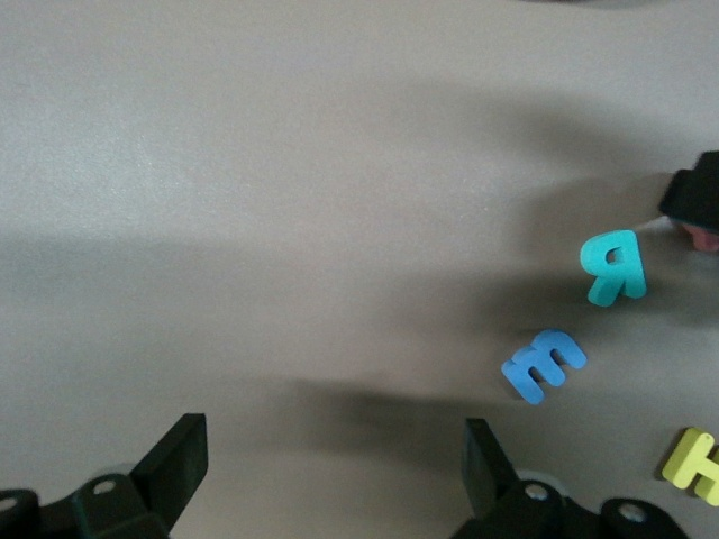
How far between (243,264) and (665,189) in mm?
213

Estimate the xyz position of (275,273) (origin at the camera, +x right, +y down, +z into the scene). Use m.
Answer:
(-0.043, 0.000, 0.213)

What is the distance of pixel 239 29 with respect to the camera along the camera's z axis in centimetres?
20.3

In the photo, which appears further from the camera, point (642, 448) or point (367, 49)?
point (642, 448)

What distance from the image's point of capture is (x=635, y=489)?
22.8 cm

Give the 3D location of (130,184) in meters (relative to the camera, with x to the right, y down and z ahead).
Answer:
(-0.111, -0.043, 0.207)

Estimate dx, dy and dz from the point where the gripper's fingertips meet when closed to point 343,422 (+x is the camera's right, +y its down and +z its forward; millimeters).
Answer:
(0, 13, 55)

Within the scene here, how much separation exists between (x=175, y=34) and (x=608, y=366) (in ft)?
0.88

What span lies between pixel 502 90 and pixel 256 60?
11.9cm

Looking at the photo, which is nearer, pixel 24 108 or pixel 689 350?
pixel 24 108

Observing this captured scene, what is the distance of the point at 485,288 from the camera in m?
0.22

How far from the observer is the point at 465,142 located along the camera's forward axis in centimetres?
21.1

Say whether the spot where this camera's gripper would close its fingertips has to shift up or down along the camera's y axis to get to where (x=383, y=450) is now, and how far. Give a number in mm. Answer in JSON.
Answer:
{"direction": "down", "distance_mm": 28}

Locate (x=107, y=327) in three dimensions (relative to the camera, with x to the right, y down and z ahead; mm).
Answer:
(-126, 26, 212)

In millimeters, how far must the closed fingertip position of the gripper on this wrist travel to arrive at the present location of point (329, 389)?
55

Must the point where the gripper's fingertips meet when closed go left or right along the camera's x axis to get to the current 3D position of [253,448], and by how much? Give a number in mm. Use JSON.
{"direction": "left", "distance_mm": 45}

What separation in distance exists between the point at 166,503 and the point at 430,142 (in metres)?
0.18

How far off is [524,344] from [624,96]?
132 mm

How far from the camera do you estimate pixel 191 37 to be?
20.3 centimetres

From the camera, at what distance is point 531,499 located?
0.334ft

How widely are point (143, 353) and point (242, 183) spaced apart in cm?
9.7

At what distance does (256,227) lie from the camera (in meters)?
0.21

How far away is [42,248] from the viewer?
0.21m

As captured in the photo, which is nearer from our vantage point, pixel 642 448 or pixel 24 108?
pixel 24 108

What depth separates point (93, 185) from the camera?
207mm
